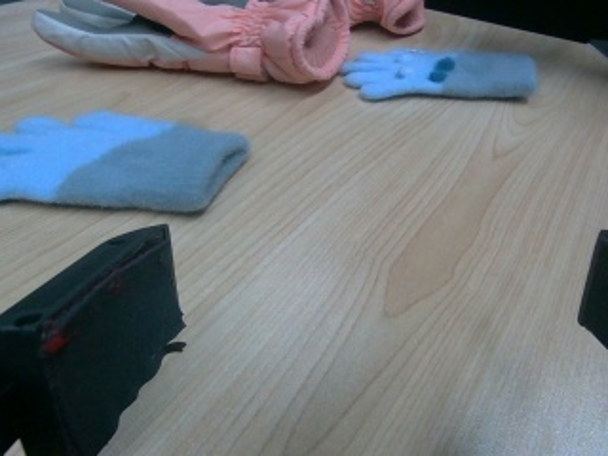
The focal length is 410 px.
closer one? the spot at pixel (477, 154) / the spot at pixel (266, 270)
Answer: The spot at pixel (266, 270)
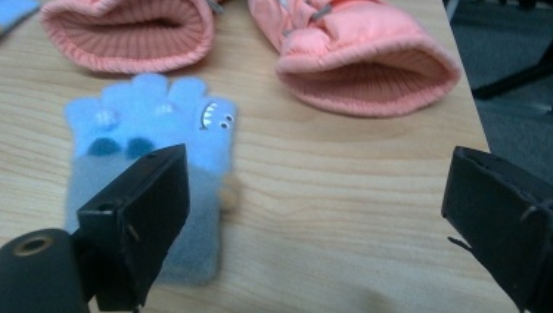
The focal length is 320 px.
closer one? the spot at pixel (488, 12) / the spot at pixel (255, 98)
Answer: The spot at pixel (255, 98)
